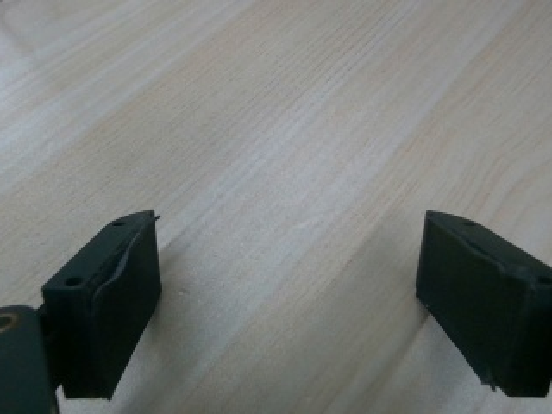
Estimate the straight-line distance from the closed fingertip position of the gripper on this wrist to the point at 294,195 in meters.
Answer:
0.016

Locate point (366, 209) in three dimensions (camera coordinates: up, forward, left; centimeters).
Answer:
(-0.1, 12.4, -2.9)

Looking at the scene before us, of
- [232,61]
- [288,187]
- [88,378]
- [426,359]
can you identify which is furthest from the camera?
[232,61]

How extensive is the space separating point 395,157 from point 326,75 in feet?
0.141

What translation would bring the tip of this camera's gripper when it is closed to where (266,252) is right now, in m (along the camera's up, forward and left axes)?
(-0.007, 0.002, 0.008)

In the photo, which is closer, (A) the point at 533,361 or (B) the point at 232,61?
(A) the point at 533,361

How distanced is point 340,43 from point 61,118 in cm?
11.2

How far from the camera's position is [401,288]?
11.4cm

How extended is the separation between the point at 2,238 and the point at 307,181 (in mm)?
99

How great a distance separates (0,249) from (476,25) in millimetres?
199

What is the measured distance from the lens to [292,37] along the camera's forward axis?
0.154m

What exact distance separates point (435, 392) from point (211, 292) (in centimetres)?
6.8

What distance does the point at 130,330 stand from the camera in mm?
75

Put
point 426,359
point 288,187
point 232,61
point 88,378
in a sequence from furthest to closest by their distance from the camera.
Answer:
1. point 232,61
2. point 288,187
3. point 426,359
4. point 88,378

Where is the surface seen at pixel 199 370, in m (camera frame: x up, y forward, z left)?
(-0.045, 0.102, 0.021)

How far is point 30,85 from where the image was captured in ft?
0.453

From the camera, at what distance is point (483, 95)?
0.145m

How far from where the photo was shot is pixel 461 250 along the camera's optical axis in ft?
0.259

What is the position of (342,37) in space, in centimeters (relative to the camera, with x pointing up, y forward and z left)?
(7.0, 15.5, -2.7)

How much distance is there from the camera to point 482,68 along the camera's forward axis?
0.151 m

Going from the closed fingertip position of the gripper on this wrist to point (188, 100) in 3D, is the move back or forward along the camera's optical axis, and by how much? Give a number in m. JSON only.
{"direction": "forward", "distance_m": 0.025}

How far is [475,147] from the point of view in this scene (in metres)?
0.135

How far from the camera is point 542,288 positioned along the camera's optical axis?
6.2 cm

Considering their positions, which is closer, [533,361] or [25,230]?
[533,361]

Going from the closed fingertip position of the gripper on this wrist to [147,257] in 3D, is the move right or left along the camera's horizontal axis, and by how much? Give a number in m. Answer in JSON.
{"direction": "left", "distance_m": 0.034}

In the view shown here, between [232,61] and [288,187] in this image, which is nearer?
[288,187]

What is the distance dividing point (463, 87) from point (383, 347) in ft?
0.339
